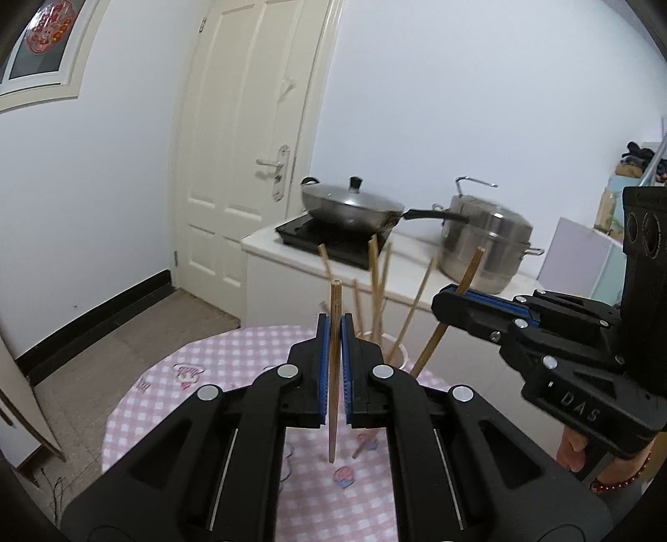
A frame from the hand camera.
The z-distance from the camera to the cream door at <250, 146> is 42.5 in.
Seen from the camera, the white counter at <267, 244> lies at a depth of 26.3 in.
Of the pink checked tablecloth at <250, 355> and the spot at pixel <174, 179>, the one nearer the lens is the pink checked tablecloth at <250, 355>.
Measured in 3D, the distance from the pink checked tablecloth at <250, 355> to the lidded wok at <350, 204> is 16.4 in.
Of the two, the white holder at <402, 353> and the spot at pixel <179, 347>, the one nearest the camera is the white holder at <402, 353>.
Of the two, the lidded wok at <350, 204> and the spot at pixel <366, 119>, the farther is the spot at pixel <366, 119>.
